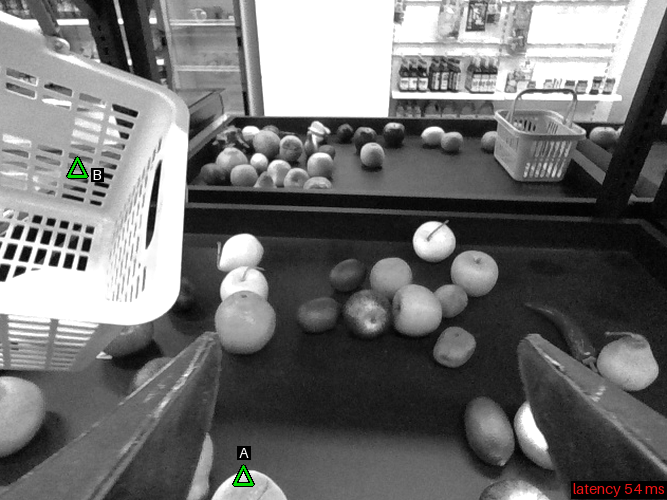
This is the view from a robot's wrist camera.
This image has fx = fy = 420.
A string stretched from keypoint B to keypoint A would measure 397 mm.
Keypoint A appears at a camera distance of 451 mm.
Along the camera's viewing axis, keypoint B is 487 mm out.
